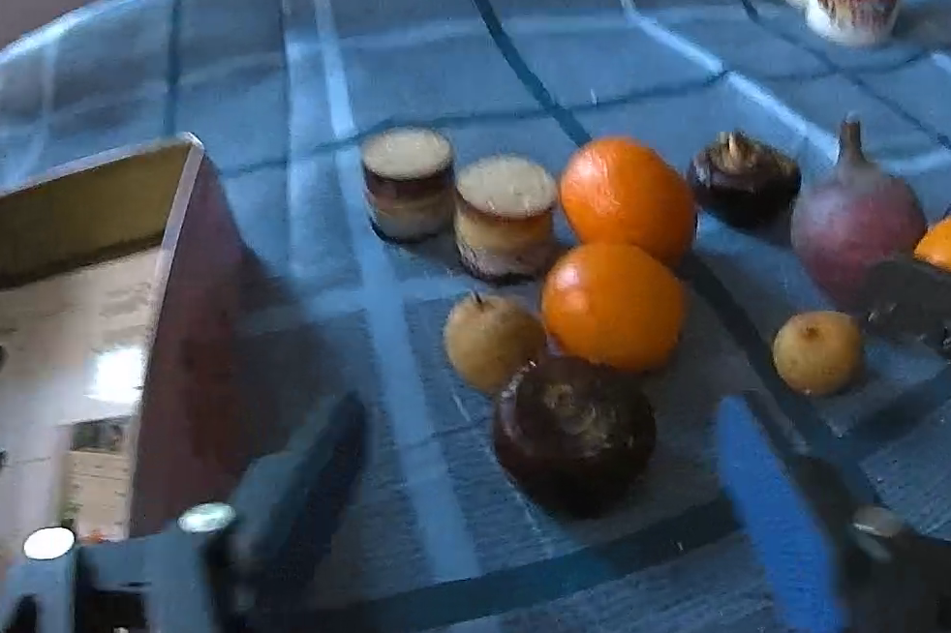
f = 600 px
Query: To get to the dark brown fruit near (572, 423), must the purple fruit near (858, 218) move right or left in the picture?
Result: left
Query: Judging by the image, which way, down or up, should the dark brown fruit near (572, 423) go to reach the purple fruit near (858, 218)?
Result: up
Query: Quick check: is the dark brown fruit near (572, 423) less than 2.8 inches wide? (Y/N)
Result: Y
